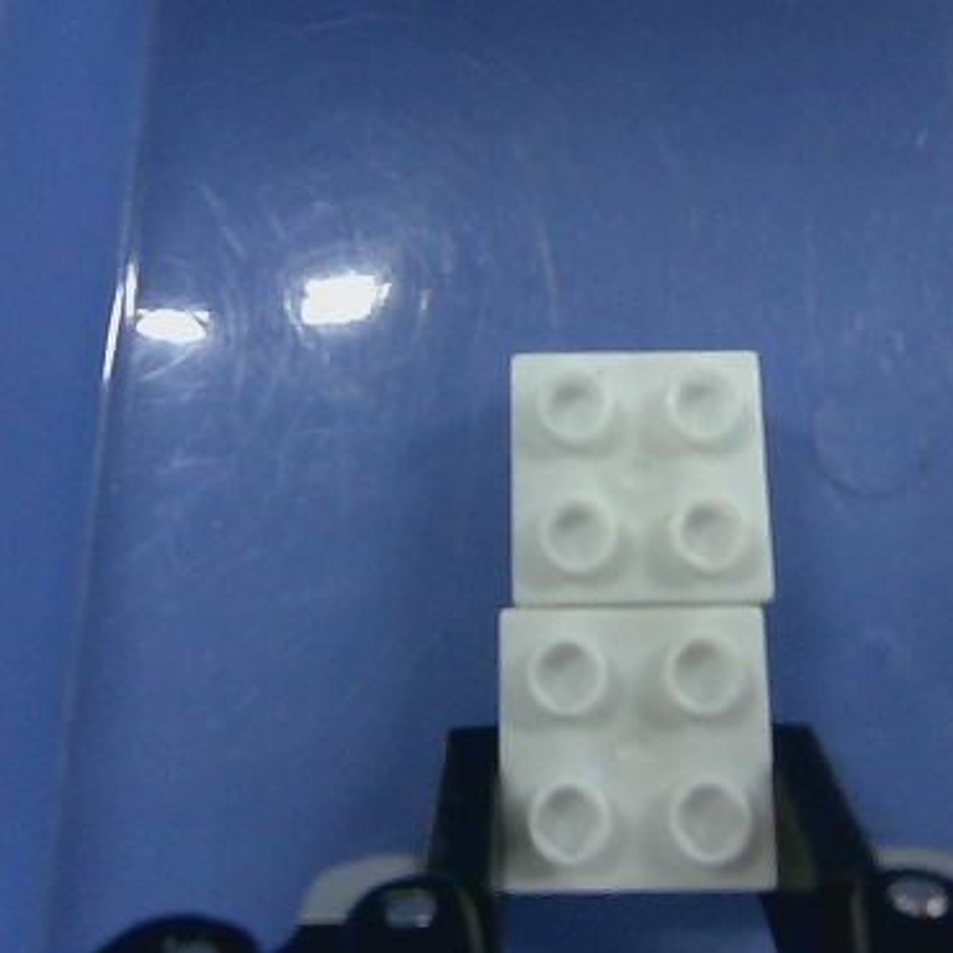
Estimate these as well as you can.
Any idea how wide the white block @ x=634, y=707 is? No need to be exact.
3 cm
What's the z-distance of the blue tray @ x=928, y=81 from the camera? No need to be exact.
19 cm
